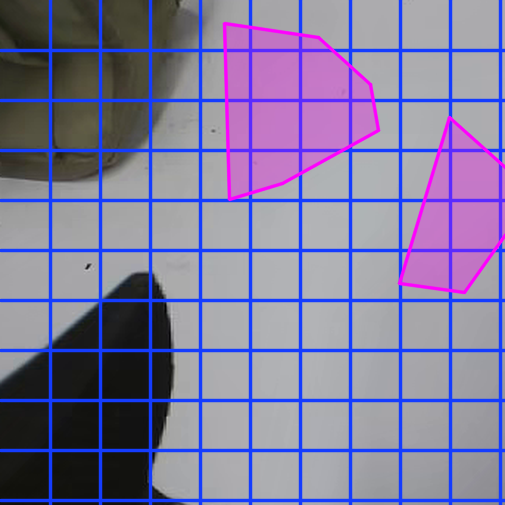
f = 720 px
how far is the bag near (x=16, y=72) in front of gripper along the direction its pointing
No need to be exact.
About 0.28 meters.

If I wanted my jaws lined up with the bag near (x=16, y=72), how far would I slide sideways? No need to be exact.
About 0.17 meters left, I think.

